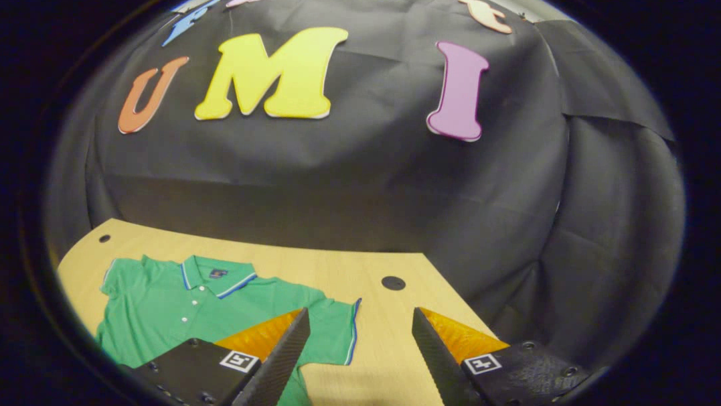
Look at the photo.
| nearer to lens (pixel column 245, row 114 / pixel column 521, row 155) | pixel column 245, row 114 |
| distance pixel column 437, row 340 to pixel column 419, row 78 | 543 millimeters |
| pixel column 492, row 119 camera depth | 448 millimeters |
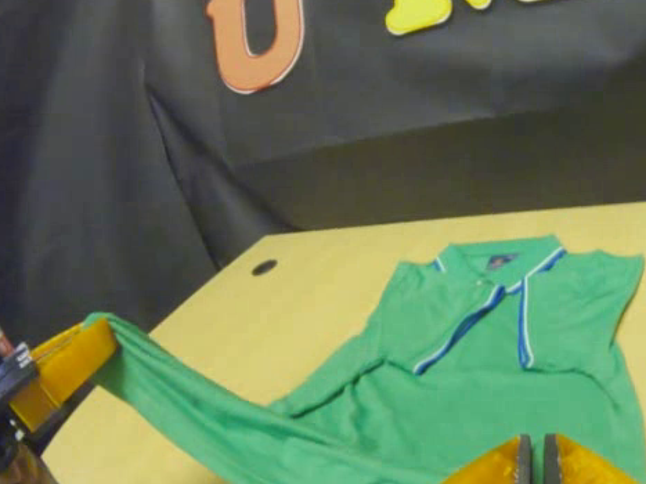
| nearer to lens (the shirt located at column 468, row 360 / pixel column 641, row 427) | pixel column 641, row 427 |
| distance pixel column 641, row 427 to the shirt located at column 468, row 360 | 180 millimeters |
| pixel column 357, row 440 camera depth | 360 millimeters |
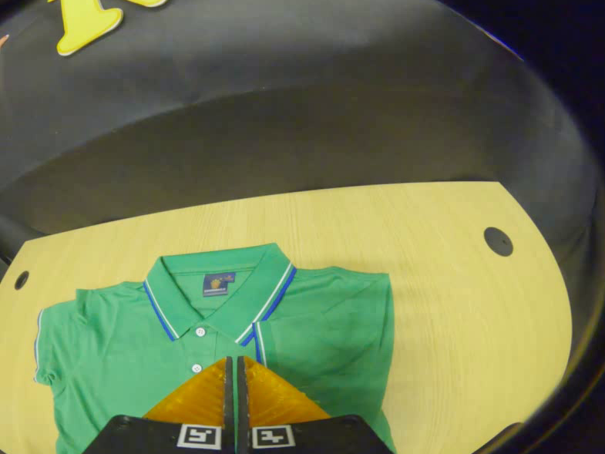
| distance the collar located at column 219, row 287 to the shirt located at column 127, row 354 | 131 millimeters |
| the collar located at column 219, row 287 camera depth | 240 millimeters |
